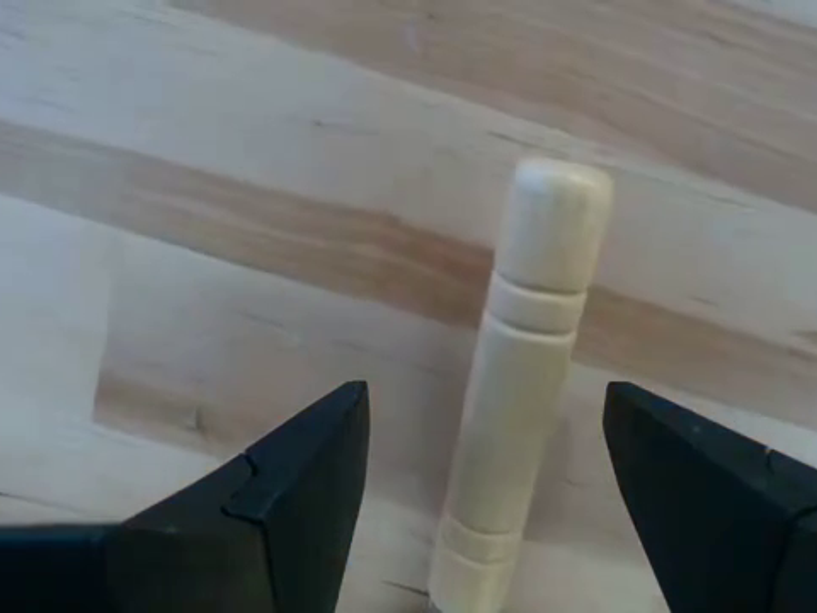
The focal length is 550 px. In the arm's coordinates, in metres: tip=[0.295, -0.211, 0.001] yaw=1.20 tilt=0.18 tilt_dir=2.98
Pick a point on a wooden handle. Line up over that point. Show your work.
Wooden handle: at (560, 196)
Where the gripper would land: (498, 402)
Offset right in the image ~ 0.007 m
Offset up in the image ~ 0.039 m
Image right, in the arm's axes = (cos(yaw), sin(yaw)) = (cos(1.20), sin(1.20)) = (0.362, 0.932)
Image up, in the arm's axes = (-sin(yaw), cos(yaw)) = (-0.932, 0.362)
Move = offset right * image right + offset up * image up = 0.007 * (0.362, 0.932) + 0.039 * (-0.932, 0.362) = (-0.034, 0.021) m
New position = tip + move = (0.295, -0.211) + (-0.034, 0.021) = (0.261, -0.190) m
Distance to move = sqrt((-0.034)**2 + 0.021**2) = 0.040 m
Lined up before moving (within 0.02 m)? 0.040 >= 0.02, so no
